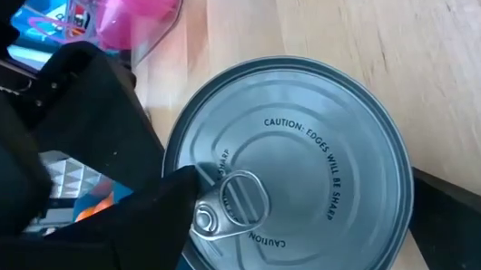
Query: How do I reposition the tool tip sideways and up or down so it's aimed at the lid @ <288, 176>? Round it.
Result: 0 centimeters left / 1 centimeter up
